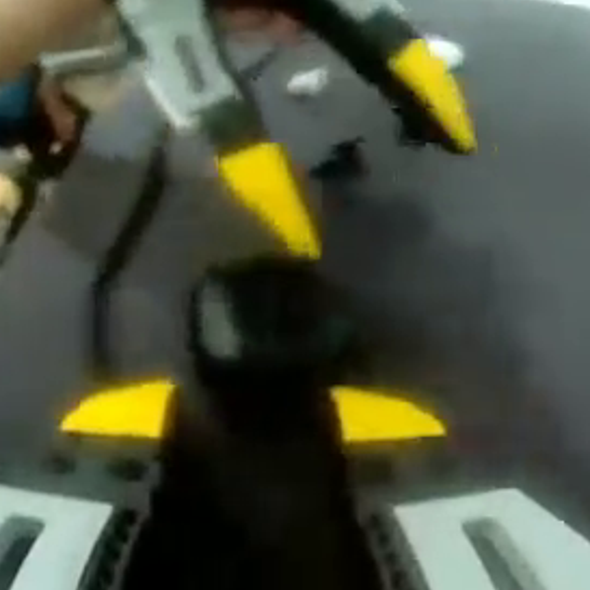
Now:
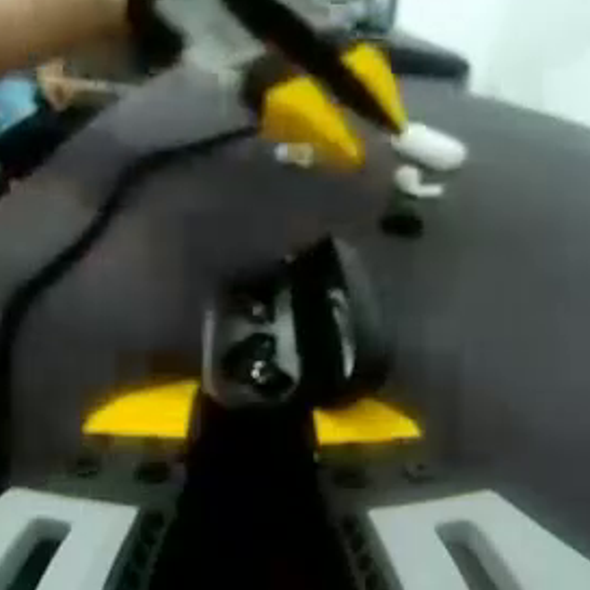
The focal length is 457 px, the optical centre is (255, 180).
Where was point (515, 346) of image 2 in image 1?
[536, 240]
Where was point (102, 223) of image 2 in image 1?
[147, 196]
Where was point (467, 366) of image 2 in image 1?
[497, 264]
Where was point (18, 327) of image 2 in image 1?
[102, 310]
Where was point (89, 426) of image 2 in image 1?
on the gripper
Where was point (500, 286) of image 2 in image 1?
[515, 185]
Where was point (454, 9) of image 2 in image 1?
out of view
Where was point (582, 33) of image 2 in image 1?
out of view
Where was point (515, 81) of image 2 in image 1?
out of view
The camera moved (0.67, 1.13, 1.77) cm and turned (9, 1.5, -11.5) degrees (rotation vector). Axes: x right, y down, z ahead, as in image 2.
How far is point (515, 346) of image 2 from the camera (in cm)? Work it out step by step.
Match in image 1: (536, 240)
Lens distortion: too large to triangulate
Estimated depth ≈ 15.0 cm
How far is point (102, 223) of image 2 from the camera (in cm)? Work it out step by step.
Match in image 1: (147, 196)
Lens distortion: too large to triangulate
Estimated depth ≈ 20.1 cm
